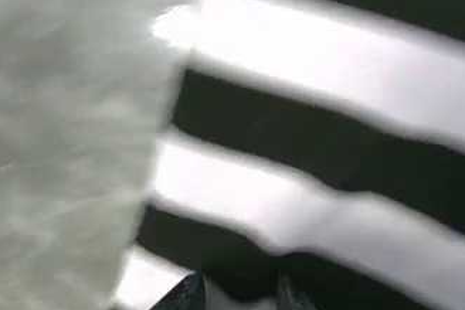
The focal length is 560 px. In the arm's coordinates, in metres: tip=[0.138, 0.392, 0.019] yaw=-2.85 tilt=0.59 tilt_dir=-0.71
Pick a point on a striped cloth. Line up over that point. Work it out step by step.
Striped cloth: pixel (434, 123)
Going straight down, the gripper lands at: (247, 278)
Gap right in the image ≈ 0.044 m
Gap up in the image ≈ 0.047 m
Image right, in the arm's axes = (cos(yaw), sin(yaw)) = (cos(-2.85), sin(-2.85)) = (-0.958, -0.287)
Image up, in the arm's axes = (-sin(yaw), cos(yaw)) = (0.287, -0.958)
Move = gap right × image right + gap up × image up = 0.044 × (-0.958, -0.287) + 0.047 × (0.287, -0.958) = (-0.029, -0.058) m
Goal = tip + move = (0.138, 0.392) + (-0.029, -0.058) = (0.109, 0.334) m
Length of the move = √((-0.029)² + (-0.058)²) = 0.065 m
Lined up to begin with (within 0.02 m)? 0.065 ≥ 0.02, so no
